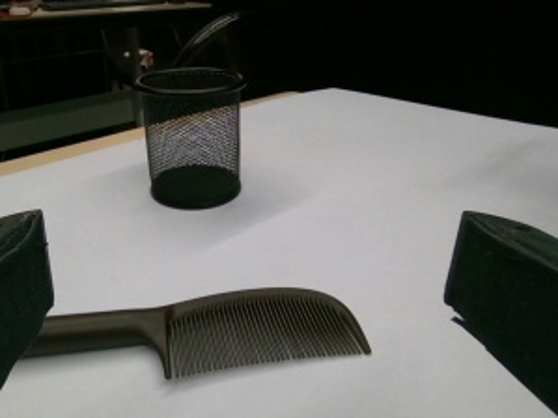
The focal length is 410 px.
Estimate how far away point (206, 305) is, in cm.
22.8
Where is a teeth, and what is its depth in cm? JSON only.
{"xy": [271, 329], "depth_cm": 21.8}
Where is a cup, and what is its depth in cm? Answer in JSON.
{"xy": [189, 96], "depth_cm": 28.9}
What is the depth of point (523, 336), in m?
0.074
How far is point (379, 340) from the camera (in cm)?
21.6
